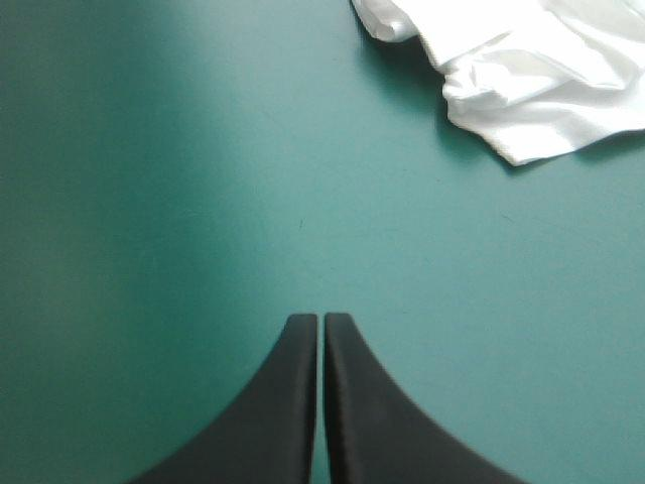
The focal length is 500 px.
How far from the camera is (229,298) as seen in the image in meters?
0.246

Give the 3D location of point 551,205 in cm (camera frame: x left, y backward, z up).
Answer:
(-12.7, -27.3, 0.7)

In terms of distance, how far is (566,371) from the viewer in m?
0.226

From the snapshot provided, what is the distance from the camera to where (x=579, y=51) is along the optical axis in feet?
1.082

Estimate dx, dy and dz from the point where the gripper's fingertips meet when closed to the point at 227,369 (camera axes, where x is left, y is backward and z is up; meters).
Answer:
(0.043, -0.107, -0.038)

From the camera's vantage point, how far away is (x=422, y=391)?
22.2 cm

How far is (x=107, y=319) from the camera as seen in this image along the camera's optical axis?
241mm

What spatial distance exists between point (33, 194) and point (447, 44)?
0.862 ft

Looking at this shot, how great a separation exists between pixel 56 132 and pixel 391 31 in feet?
0.708

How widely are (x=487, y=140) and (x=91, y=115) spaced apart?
241mm

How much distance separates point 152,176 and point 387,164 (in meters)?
0.135

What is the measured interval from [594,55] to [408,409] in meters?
0.329

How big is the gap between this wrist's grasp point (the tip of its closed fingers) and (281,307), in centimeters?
12.5

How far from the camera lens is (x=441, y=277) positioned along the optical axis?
9.88 inches

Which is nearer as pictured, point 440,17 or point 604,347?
point 604,347

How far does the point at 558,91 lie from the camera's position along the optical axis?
1.003ft

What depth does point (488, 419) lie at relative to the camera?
21.6 centimetres

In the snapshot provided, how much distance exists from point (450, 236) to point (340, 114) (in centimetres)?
10.3

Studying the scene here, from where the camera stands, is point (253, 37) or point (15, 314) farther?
point (253, 37)

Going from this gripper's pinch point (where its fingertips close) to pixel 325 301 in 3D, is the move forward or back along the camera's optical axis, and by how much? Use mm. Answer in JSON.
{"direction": "forward", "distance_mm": 125}

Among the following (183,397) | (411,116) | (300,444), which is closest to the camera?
(300,444)

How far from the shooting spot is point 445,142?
0.296 meters

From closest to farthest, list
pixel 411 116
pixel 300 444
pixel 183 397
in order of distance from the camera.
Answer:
pixel 300 444 < pixel 183 397 < pixel 411 116

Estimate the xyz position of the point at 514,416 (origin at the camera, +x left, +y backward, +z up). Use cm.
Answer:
(-8.4, -21.6, -8.6)

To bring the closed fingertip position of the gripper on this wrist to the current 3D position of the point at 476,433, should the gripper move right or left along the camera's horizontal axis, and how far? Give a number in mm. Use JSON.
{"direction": "right", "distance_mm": 65}

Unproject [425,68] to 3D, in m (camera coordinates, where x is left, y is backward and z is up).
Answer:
(-0.071, -0.329, 0.098)

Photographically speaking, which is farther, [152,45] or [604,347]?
[152,45]
